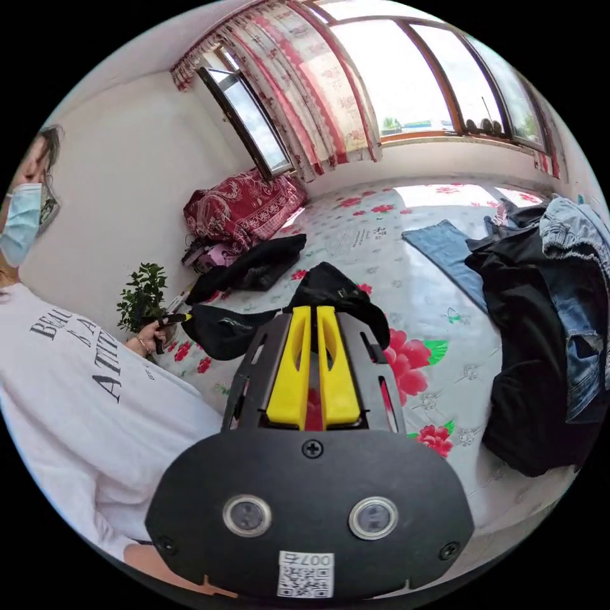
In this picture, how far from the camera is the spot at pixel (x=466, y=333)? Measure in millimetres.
374
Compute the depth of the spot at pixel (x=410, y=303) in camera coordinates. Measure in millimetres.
524
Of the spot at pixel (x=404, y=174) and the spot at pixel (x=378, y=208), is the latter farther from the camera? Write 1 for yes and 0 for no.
0
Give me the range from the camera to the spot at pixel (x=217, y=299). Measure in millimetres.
1148
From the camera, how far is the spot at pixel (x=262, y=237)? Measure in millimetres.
1520
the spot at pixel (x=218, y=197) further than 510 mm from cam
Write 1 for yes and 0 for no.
1
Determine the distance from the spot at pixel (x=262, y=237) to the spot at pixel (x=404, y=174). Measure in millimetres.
1586
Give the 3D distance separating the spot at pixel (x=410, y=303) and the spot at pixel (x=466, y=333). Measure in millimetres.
202
